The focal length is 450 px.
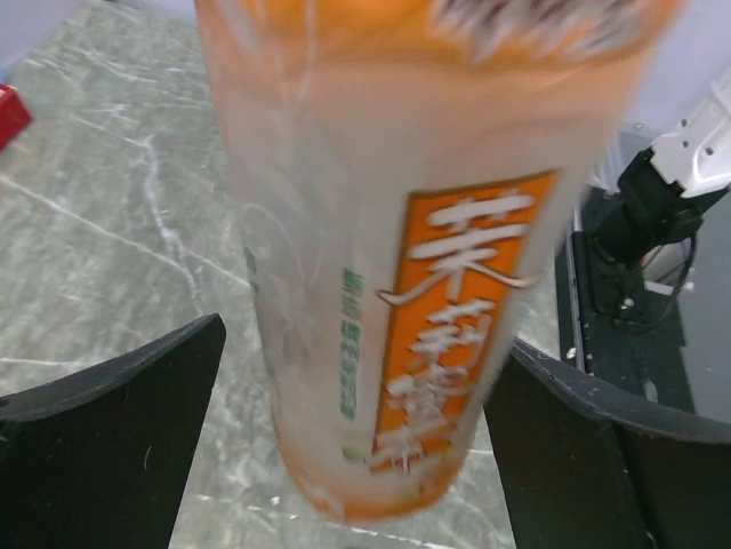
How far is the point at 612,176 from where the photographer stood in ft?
2.096

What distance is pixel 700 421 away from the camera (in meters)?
0.073

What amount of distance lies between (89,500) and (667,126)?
2.925 ft

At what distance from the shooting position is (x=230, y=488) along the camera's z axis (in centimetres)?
35.8

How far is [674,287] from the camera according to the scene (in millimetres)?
542

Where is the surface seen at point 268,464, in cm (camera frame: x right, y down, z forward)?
(-7.9, 15.7, 37.2)

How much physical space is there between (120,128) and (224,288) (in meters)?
0.257

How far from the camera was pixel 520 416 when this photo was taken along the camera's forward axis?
0.347 ft

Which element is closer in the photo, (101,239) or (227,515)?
(227,515)

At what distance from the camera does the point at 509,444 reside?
0.372 ft

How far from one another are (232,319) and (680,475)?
414mm

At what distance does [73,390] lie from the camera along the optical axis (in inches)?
3.32

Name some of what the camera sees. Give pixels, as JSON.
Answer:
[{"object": "orange bottle", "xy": [387, 262]}]

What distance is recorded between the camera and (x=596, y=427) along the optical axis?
0.071m

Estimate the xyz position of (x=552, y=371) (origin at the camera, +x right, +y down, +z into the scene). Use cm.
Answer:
(4.2, 2.1, 9.9)

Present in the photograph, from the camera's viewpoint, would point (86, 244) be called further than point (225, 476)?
Yes

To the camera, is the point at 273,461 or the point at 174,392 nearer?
the point at 174,392

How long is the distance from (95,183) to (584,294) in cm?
56.5
